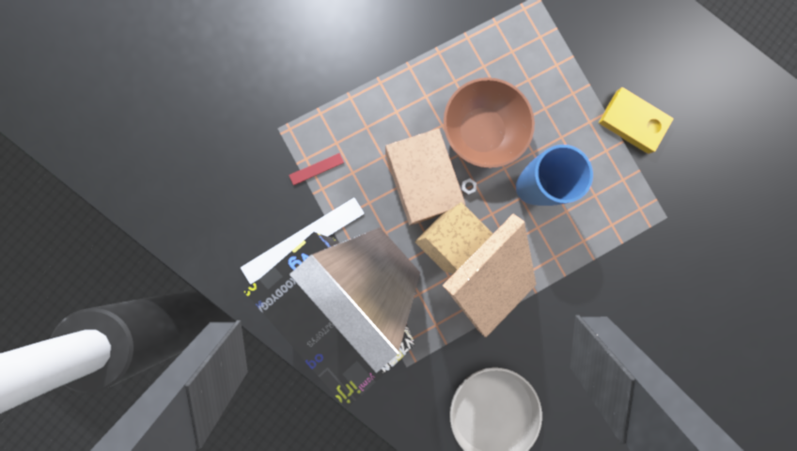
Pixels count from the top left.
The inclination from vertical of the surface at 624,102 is 90 degrees.
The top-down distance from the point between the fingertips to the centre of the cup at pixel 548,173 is 20.5 cm.
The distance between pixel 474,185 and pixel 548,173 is 8.8 cm.
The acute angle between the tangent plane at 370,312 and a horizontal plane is 79 degrees.
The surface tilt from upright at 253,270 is 90 degrees.
